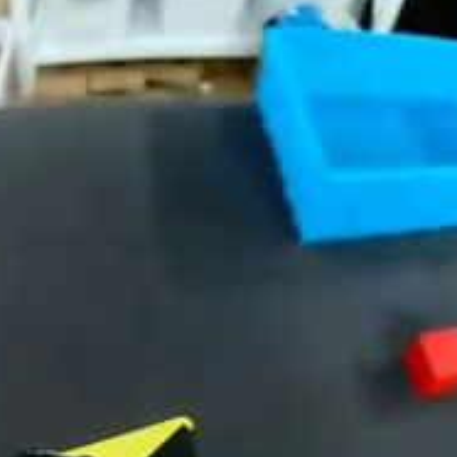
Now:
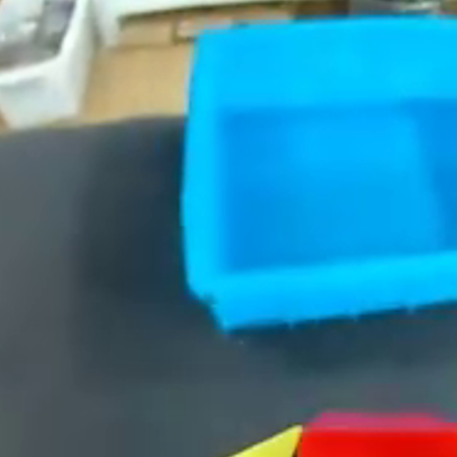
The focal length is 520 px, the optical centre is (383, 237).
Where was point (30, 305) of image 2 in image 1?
[112, 231]
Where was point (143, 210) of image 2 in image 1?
[206, 162]
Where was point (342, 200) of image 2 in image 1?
[361, 161]
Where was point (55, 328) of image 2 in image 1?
[141, 248]
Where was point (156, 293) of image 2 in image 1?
[231, 220]
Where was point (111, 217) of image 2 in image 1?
[178, 166]
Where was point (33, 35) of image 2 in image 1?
out of view
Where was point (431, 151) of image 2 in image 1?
[414, 133]
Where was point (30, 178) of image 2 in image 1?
[89, 136]
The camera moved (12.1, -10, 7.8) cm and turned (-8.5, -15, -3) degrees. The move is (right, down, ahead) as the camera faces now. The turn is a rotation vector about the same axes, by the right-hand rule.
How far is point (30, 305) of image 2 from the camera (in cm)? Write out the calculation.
Match in image 1: (112, 231)
Lens distortion: too large to triangulate
Depth ≈ 25.7 cm
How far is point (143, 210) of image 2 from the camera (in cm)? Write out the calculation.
Match in image 1: (206, 162)
Lens distortion: too large to triangulate
Depth ≈ 30.1 cm
